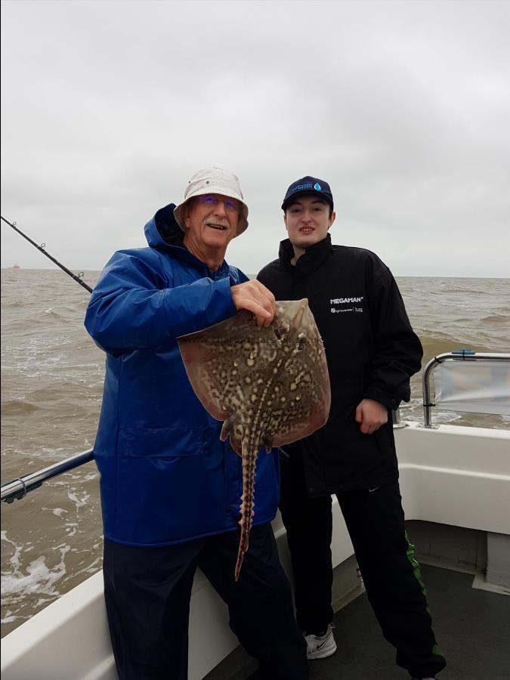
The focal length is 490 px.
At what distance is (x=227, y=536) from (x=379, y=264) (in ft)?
5.06

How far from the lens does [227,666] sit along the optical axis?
254 cm

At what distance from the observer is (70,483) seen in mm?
6770

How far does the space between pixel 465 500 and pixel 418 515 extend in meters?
0.34

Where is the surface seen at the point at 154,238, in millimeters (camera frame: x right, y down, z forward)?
(-418, -422, 2045)

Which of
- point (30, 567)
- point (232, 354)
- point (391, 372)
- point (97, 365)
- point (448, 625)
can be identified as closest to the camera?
point (232, 354)

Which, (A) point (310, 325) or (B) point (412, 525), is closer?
(A) point (310, 325)

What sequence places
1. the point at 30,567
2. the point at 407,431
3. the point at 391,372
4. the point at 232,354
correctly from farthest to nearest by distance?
the point at 30,567 > the point at 407,431 > the point at 391,372 > the point at 232,354

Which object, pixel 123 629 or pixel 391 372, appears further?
pixel 391 372

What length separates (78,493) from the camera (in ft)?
21.4

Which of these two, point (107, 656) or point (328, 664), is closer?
point (107, 656)

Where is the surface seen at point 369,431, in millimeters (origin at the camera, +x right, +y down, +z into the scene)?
(567, 456, 2445)

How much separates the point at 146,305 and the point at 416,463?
2661mm

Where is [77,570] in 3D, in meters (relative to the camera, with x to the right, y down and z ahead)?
(-1.79, 2.33, 4.96)

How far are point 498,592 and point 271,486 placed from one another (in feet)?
6.77

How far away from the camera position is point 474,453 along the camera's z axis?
11.1 ft

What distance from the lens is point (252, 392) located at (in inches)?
70.4

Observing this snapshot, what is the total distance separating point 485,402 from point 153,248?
2649 millimetres

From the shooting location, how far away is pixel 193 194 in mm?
2041

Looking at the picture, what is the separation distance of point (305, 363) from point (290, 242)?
1106mm

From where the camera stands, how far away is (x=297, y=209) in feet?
8.95

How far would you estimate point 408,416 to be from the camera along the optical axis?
6988 mm

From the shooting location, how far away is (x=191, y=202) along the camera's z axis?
2.13 metres
